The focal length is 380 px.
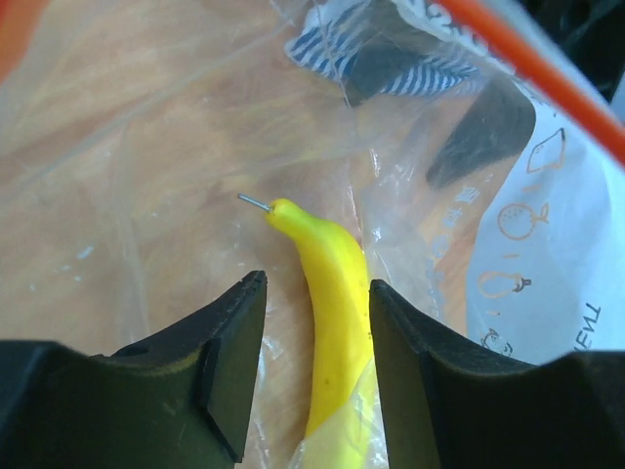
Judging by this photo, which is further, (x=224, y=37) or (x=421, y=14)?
(x=224, y=37)

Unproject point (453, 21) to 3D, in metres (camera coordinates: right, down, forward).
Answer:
(0.072, -0.116, 0.202)

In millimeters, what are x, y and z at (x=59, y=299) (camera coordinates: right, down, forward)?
(-122, 29, 178)

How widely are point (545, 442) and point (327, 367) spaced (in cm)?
17.3

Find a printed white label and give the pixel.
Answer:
(551, 279)

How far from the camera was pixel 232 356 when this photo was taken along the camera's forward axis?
0.312ft

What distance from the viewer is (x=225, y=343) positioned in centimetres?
8.7

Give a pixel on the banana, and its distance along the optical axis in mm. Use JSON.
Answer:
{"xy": [332, 284], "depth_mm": 205}

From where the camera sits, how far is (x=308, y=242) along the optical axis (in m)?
0.201

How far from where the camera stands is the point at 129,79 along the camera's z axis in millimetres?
219

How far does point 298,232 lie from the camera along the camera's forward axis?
7.74 inches

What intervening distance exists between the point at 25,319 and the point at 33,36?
0.485ft

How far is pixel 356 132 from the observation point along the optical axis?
0.956ft

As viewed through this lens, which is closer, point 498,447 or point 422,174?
point 498,447

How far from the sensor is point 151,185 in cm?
21.1

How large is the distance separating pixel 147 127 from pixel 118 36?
5.9 cm

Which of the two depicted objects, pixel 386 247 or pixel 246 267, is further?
pixel 386 247

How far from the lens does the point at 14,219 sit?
0.582 ft

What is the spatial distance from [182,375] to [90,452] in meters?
0.018
